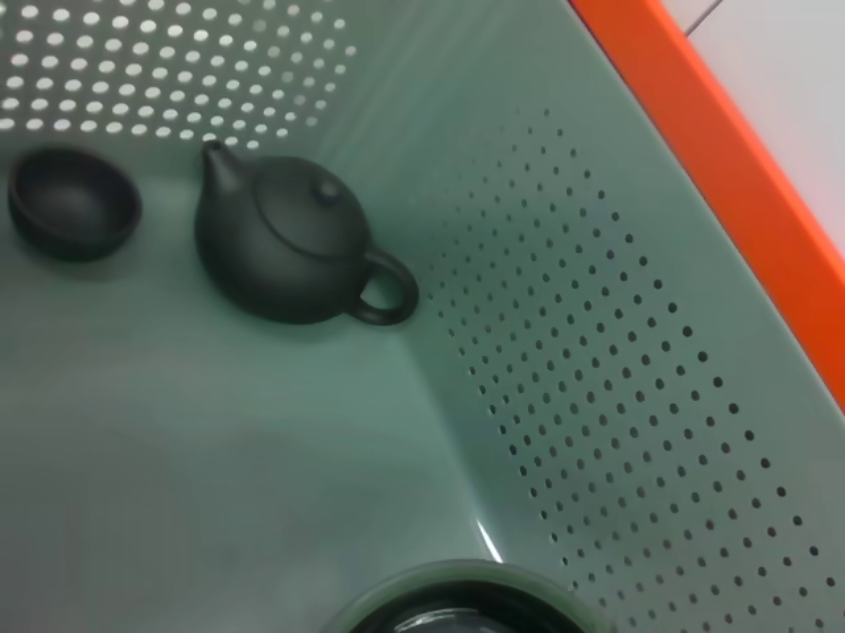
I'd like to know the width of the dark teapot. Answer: Maybe 90 millimetres.
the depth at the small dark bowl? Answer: It's 316 millimetres away.
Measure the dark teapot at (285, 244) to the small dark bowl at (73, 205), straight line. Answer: It comes to 83 millimetres.
